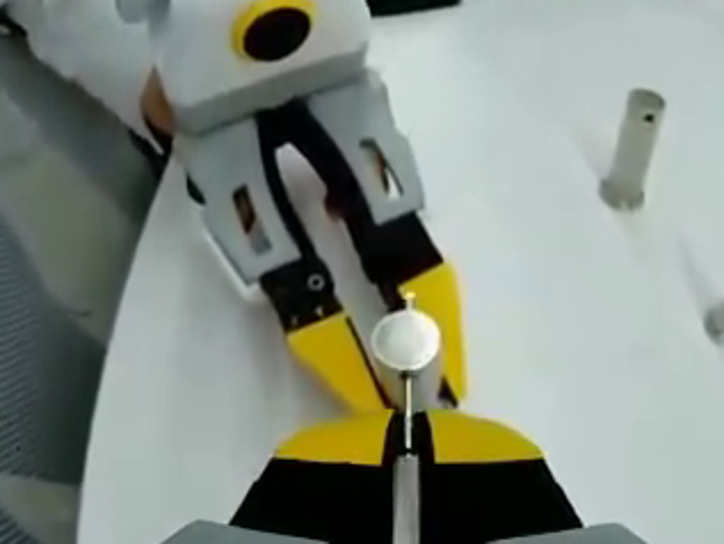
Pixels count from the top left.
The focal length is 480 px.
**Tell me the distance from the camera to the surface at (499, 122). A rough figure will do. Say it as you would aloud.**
twenty-nine centimetres

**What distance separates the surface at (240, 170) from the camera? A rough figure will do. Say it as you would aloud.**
sixteen centimetres

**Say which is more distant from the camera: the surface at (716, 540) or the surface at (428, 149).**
the surface at (428, 149)

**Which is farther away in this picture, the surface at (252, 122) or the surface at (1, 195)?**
the surface at (1, 195)

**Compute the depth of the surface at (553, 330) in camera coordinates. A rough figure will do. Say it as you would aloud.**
twenty centimetres

